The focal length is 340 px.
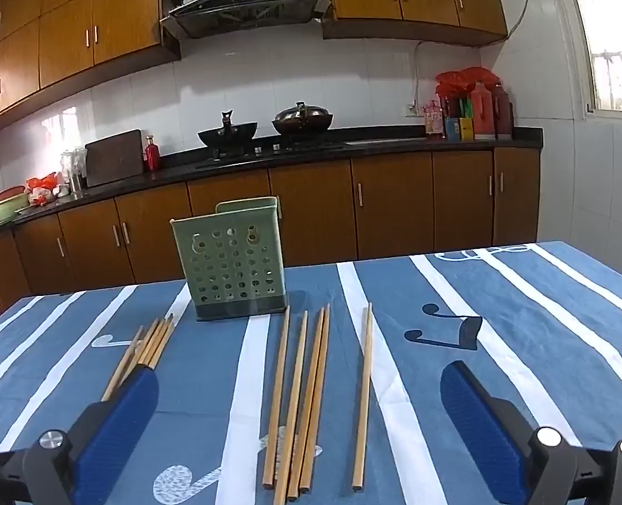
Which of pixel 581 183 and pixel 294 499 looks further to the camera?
pixel 581 183

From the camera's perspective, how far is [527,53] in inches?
57.70

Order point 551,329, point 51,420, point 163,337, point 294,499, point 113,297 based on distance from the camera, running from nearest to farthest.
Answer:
point 294,499
point 51,420
point 551,329
point 163,337
point 113,297

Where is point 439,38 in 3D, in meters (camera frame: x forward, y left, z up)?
(1.803, -0.847, 1.414)

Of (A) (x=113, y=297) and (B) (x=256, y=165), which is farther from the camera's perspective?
(B) (x=256, y=165)

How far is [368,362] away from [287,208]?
129.7cm

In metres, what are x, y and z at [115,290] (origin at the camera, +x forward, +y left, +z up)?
(0.568, 0.370, -0.068)

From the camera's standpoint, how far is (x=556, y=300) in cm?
39.2

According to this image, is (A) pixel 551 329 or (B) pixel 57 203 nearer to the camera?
(A) pixel 551 329

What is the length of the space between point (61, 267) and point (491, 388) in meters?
1.98

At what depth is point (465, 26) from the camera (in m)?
1.53

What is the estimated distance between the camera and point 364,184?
1.58m

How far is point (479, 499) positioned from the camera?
0.17 metres

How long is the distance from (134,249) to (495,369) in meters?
1.64

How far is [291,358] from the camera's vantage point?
349mm

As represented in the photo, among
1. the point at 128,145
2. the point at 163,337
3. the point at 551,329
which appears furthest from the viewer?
the point at 128,145

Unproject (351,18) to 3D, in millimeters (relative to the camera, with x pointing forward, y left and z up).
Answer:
(1497, -223, 1254)

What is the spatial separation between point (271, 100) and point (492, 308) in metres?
1.89

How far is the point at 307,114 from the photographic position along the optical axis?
162.8cm

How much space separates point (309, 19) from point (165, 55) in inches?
34.92

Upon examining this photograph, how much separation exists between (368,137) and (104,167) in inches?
66.69

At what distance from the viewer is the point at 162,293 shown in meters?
0.54

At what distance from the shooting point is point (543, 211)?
1690mm
